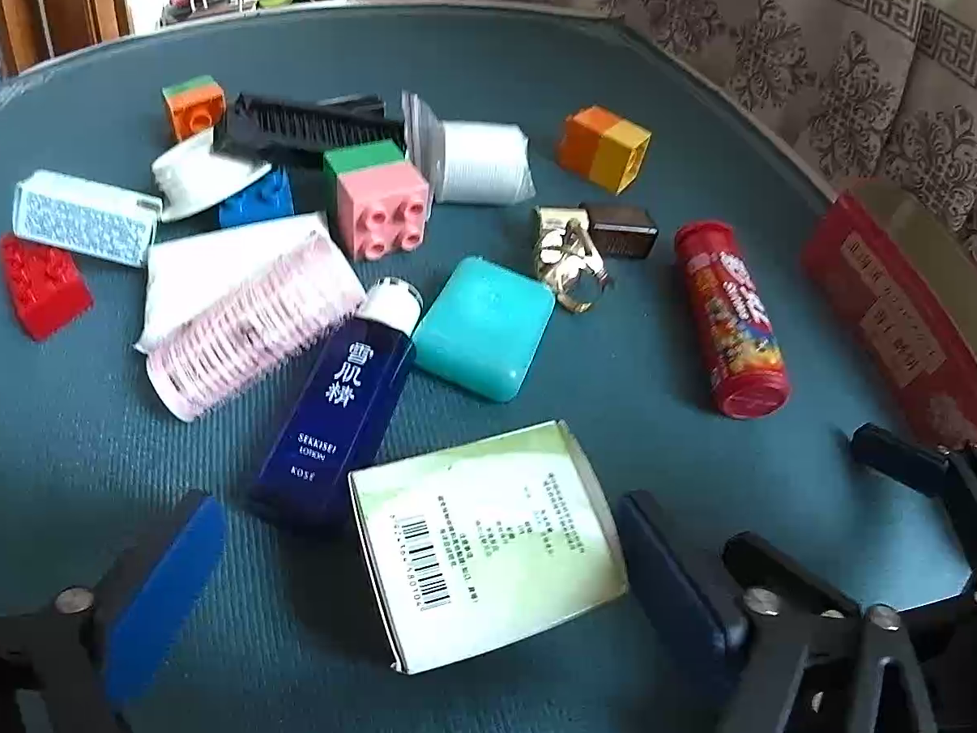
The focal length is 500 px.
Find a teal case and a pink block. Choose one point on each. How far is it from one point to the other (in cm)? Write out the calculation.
Teal case: pixel (484, 338), depth ≈ 16.0 cm
Pink block: pixel (382, 205), depth ≈ 17.9 cm
Gap across the image ≈ 6.1 cm
Depth gap = 17.9 − 16.0 = 1.9 cm
Straight-line distance = √(gap across the image² + depth gap²) = √(6.1² + 1.9²) = 6.4 cm
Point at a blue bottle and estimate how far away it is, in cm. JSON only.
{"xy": [338, 419], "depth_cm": 13.5}
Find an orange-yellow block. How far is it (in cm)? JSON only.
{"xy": [605, 148], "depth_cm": 23.0}
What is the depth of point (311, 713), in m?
0.103
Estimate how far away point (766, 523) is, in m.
0.139
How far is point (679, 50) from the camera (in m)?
0.458
